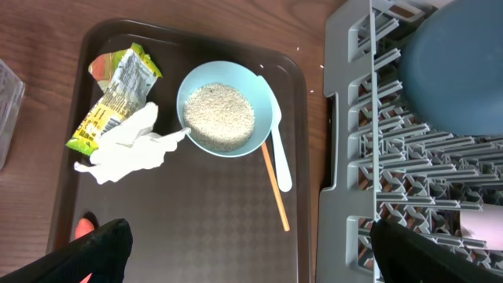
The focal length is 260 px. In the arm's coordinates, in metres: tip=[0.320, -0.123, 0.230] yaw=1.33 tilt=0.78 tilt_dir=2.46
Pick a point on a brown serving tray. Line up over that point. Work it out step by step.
Brown serving tray: pixel (196, 228)
Spot straight below the gripper: (176, 210)
Offset right in the picture ≈ 0.026 m
Offset up in the picture ≈ -0.021 m
Picture right, in the arm's axes = (cos(yaw), sin(yaw)) = (cos(1.33), sin(1.33)) = (0.238, 0.971)
Picture up, in the arm's axes = (-sin(yaw), cos(yaw)) = (-0.971, 0.238)
Move = offset right · picture right + offset up · picture up = 0.026 · (0.238, 0.971) + (-0.021) · (-0.971, 0.238) = (0.027, 0.020) m
Goal = tip + move = (0.320, -0.123) + (0.027, 0.020) = (0.347, -0.103) m
Length of the move = √(0.027² + 0.020²) = 0.034 m
Lined up to begin with (within 0.02 m)? 0.034 ≥ 0.02, so no
